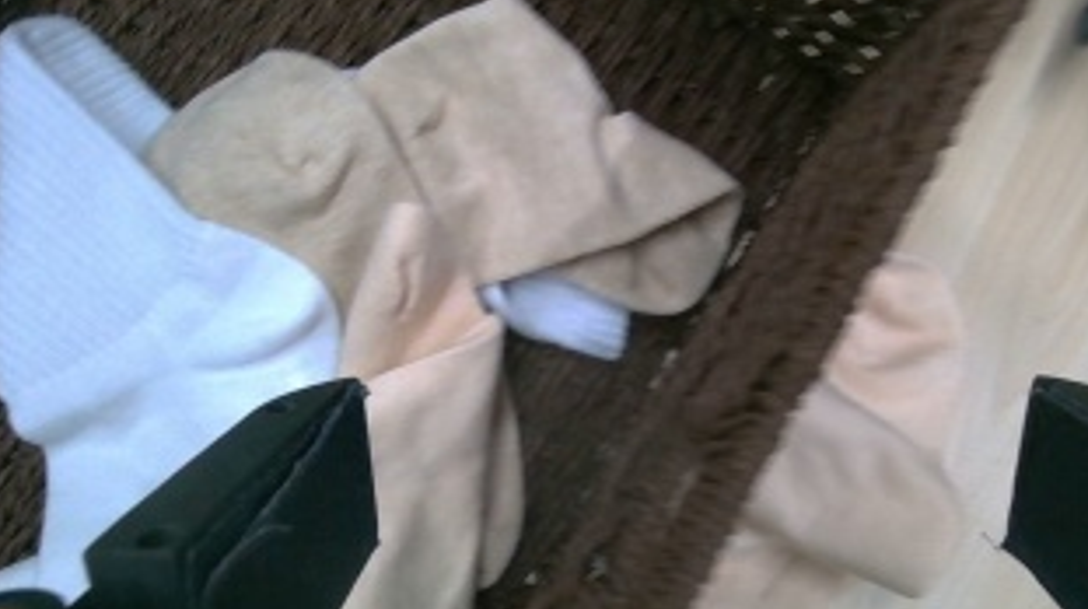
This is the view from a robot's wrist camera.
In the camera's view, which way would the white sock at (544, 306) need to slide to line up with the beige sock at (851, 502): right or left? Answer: right
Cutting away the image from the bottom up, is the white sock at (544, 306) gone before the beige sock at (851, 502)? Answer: no
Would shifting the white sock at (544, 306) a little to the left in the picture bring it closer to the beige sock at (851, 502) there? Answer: no
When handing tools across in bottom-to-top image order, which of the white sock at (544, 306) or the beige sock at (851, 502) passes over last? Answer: the white sock
